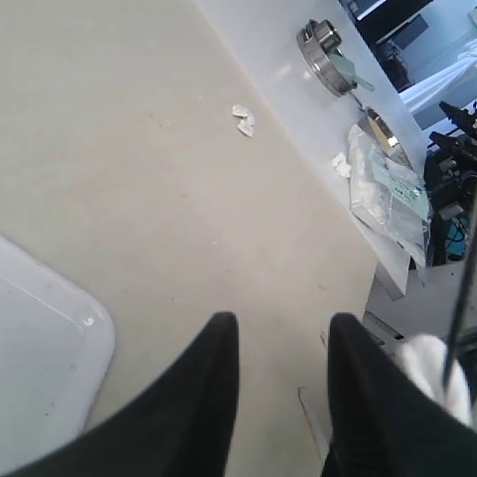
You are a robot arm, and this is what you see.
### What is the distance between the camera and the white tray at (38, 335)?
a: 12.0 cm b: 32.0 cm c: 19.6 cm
b: 32.0 cm

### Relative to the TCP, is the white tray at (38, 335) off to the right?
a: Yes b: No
b: No

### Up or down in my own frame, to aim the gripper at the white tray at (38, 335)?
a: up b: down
b: down

